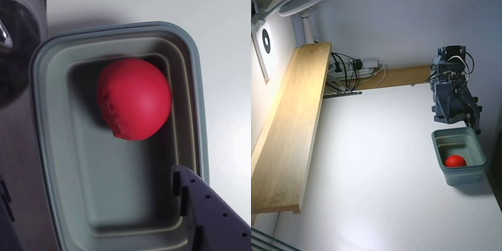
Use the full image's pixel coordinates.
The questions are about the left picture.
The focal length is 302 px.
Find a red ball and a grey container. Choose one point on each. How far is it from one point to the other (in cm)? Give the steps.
Red ball: pixel (134, 98), depth ≈ 21.2 cm
Grey container: pixel (119, 237), depth ≈ 24.8 cm
Offset in the image plane ≈ 12.2 cm
Depth offset = 24.8 − 21.2 = 3.6 cm
Total distance = √(offset in the image plane² + depth offset²) = √(12.2² + 3.6²) = 12.7 cm
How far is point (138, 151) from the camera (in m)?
0.273
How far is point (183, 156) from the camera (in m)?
0.243
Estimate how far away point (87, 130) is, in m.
0.271
